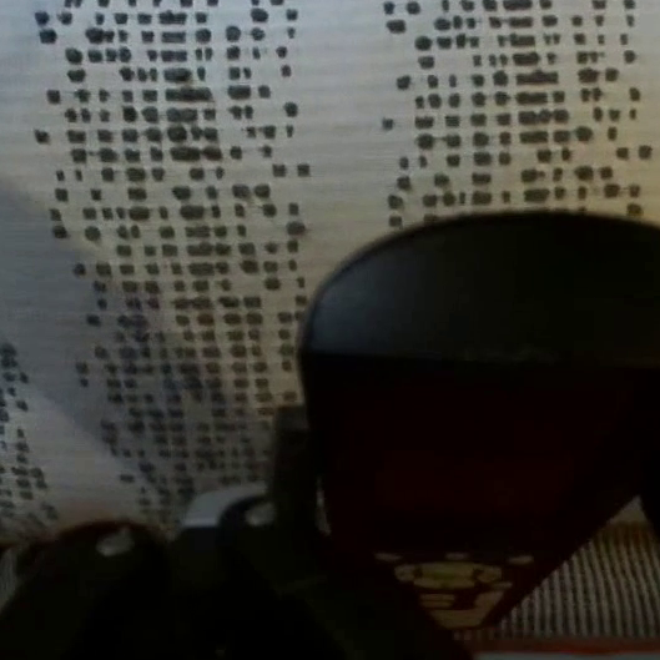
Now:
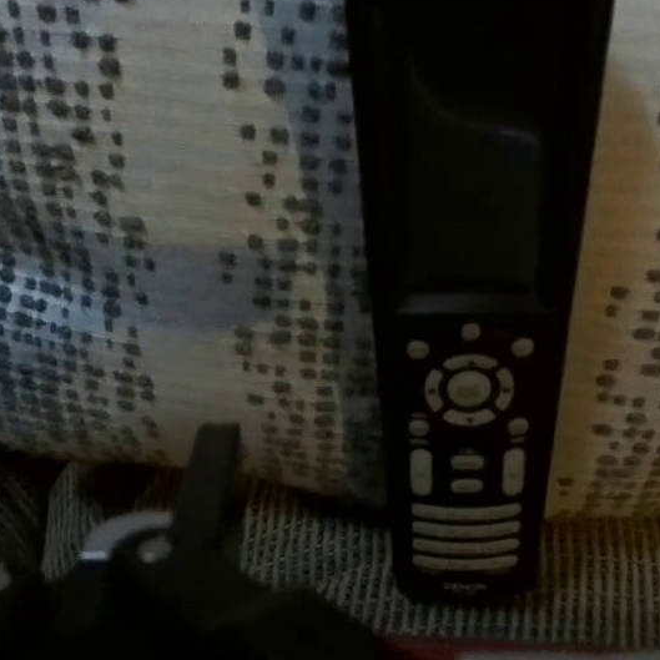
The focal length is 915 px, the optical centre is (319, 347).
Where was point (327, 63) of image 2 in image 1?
[129, 210]
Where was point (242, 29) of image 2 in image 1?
[61, 193]
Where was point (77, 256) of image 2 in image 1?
out of view
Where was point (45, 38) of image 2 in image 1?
out of view
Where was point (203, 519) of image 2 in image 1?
on the gripper
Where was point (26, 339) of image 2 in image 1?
out of view
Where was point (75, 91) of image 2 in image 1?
out of view
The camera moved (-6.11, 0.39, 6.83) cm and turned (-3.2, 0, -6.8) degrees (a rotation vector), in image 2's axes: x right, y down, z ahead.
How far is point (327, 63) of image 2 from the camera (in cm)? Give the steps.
In image 1: (129, 210)
Lens distortion: small
With the camera's turn undone = (129, 210) rotated by (3.2, 0, 6.8) degrees = (148, 135)
Parallax in x = 148 − 327 = -179 px
Pixels from centre = 148 − 319 = -171 px
Depth = (focal length × move right − pixels from centre × move ahead) ÷ parallax = (915 × (-6.11) − (-171) × 6.83) ÷ (-179) = (-5590.65 − (-1167.93)) ÷ (-179) = -4422.72 ÷ (-179) = 24.7 cm
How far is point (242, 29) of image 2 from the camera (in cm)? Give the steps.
In image 1: (61, 193)
Lens distortion: small
With the camera's turn undone = (61, 193) rotated by (3.2, 0, 6.8) degrees = (81, 110)
Parallax in x = 81 − 242 = -161 px
Pixels from centre = 81 − 319 = -238 px
Depth = (focal length × move right − pixels from centre × move ahead) ÷ parallax = (915 × (-6.11) − (-238) × 6.83) ÷ (-161) = (-5590.65 − (-1625.54)) ÷ (-161) = -3965.11 ÷ (-161) = 24.6 cm
